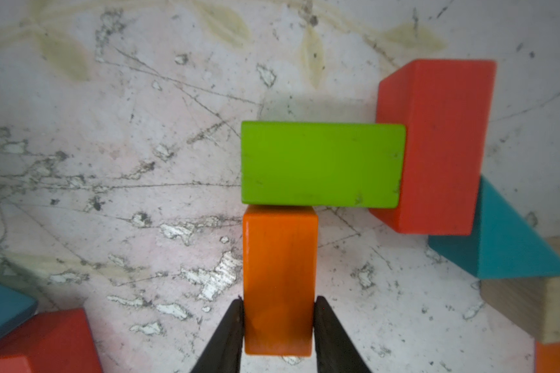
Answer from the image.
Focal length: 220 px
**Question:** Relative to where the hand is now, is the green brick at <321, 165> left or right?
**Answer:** Right.

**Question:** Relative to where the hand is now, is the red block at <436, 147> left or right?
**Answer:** Right.

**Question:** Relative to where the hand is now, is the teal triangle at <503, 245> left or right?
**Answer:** Right.

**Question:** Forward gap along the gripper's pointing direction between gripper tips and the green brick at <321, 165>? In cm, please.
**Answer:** 1.4 cm.

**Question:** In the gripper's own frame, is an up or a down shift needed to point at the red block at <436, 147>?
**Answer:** Up.

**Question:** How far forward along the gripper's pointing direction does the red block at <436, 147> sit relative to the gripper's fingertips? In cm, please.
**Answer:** 1.5 cm.

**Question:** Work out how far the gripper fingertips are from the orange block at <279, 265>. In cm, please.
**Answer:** 2.3 cm.

